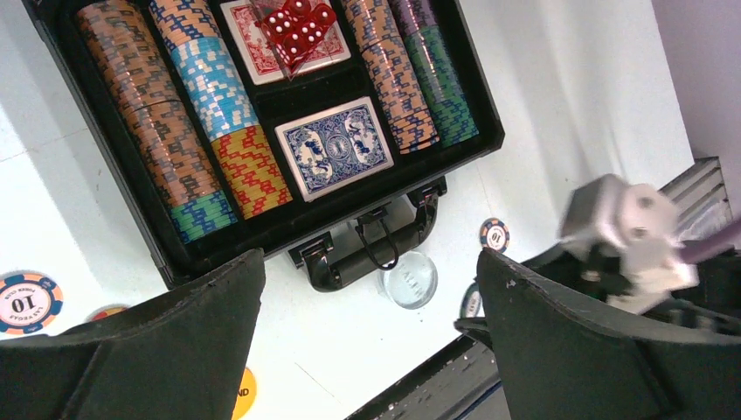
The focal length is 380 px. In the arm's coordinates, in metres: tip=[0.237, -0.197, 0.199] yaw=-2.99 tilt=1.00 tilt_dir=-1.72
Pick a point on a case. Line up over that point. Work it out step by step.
Case: pixel (289, 227)
Going straight down, the gripper lands at: (291, 247)
Gap right in the picture ≈ 0.001 m
Gap up in the picture ≈ 0.014 m
Picture right, in the arm's axes = (cos(yaw), sin(yaw)) = (cos(-2.99), sin(-2.99)) = (-0.989, -0.151)
Picture up, in the arm's axes = (-sin(yaw), cos(yaw)) = (0.151, -0.989)
Move = gap right × picture right + gap up × picture up = 0.001 × (-0.989, -0.151) + 0.014 × (0.151, -0.989) = (0.001, -0.014) m
Target = tip + move = (0.237, -0.197) + (0.001, -0.014) = (0.238, -0.211) m
Length of the move = √(0.001² + (-0.014)²) = 0.014 m
Lined up before moving (within 0.02 m)? 0.014 < 0.02, so yes
